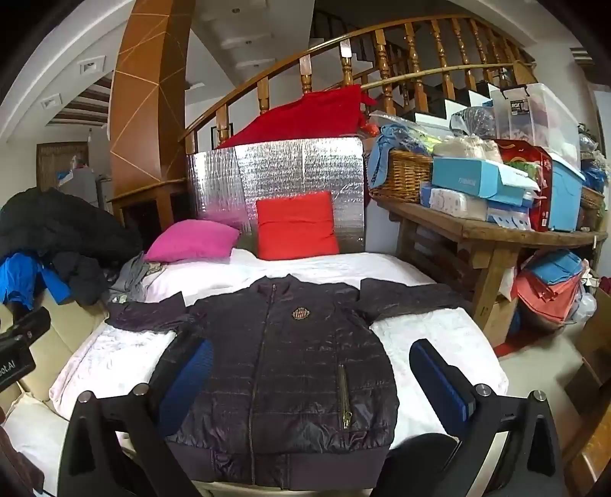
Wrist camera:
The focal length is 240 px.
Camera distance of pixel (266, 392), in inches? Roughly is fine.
15 inches
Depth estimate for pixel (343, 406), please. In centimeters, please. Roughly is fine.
35 centimeters
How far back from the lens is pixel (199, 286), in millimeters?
857 millimeters
